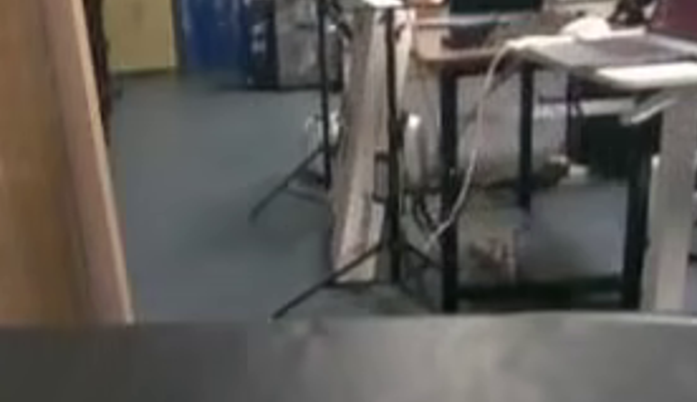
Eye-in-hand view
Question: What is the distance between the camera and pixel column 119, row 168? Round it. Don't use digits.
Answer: four hundred forty-one centimetres

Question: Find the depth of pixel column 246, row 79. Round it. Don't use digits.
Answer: six hundred forty-eight centimetres

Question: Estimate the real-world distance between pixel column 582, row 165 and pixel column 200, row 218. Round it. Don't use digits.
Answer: one hundred sixty-three centimetres

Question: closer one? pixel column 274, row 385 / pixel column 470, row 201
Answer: pixel column 274, row 385

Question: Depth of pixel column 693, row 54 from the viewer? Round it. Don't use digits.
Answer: one hundred fifty-nine centimetres

